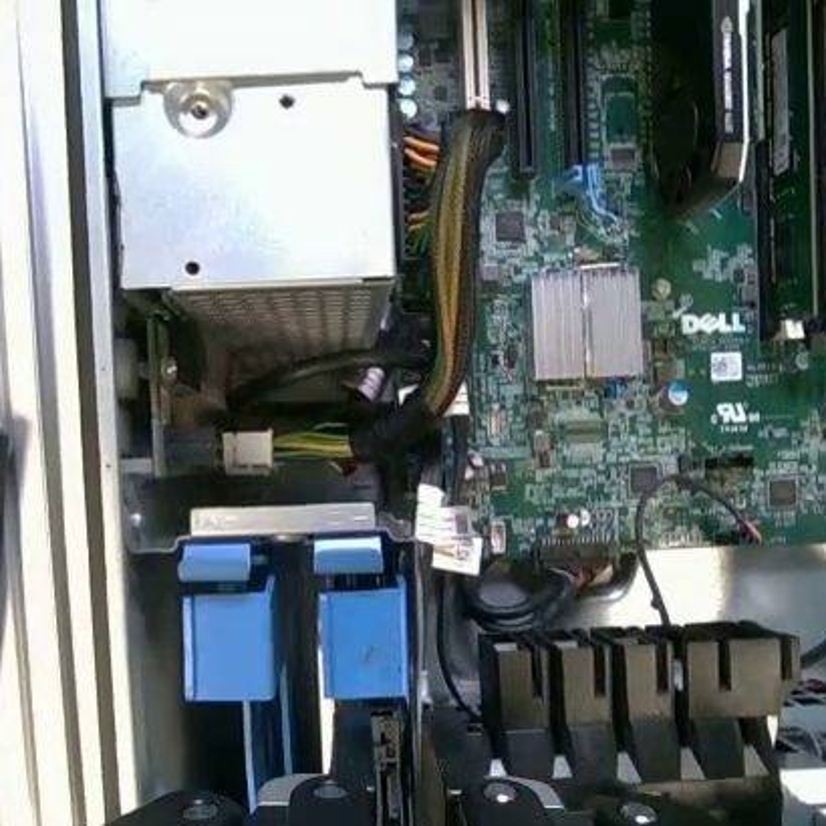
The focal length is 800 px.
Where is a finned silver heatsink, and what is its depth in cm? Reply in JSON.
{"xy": [587, 311], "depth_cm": 31.8}
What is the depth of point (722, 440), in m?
0.33
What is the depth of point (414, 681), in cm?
19.8
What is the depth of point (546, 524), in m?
0.33
